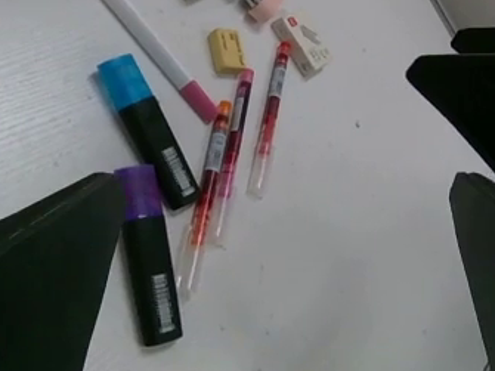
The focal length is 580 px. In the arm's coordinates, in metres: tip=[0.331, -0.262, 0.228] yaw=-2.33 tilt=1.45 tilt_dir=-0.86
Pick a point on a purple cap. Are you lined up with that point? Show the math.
Purple cap: pixel (141, 182)
Where the gripper would land if it went straight down: (25, 316)
Offset right in the picture ≈ 0.044 m
Offset up in the picture ≈ 0.080 m
Picture right, in the arm's axes = (cos(yaw), sin(yaw)) = (cos(-2.33), sin(-2.33)) = (-0.688, -0.725)
Picture up, in the arm's axes = (-sin(yaw), cos(yaw)) = (0.725, -0.688)
Move = offset right × picture right + offset up × picture up = 0.044 × (-0.688, -0.725) + 0.080 × (0.725, -0.688) = (0.028, -0.087) m
Target = tip + move = (0.331, -0.262) + (0.028, -0.087) = (0.359, -0.349) m
Length of the move = √(0.028² + (-0.087)²) = 0.091 m
Lined up (within 0.02 m)? 0.091 ≥ 0.02, so no
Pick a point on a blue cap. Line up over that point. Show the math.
Blue cap: pixel (123, 82)
Where the gripper would land if it went straight down: (25, 316)
Offset right in the picture ≈ 0.022 m
Offset up in the picture ≈ 0.142 m
Picture right, in the arm's axes = (cos(yaw), sin(yaw)) = (cos(-2.33), sin(-2.33)) = (-0.688, -0.725)
Picture up, in the arm's axes = (-sin(yaw), cos(yaw)) = (0.725, -0.688)
Move = offset right × picture right + offset up × picture up = 0.022 × (-0.688, -0.725) + 0.142 × (0.725, -0.688) = (0.088, -0.114) m
Target = tip + move = (0.331, -0.262) + (0.088, -0.114) = (0.419, -0.376) m
Length of the move = √(0.088² + (-0.114)²) = 0.144 m
Lined up to begin with (within 0.02 m)? 0.144 ≥ 0.02, so no
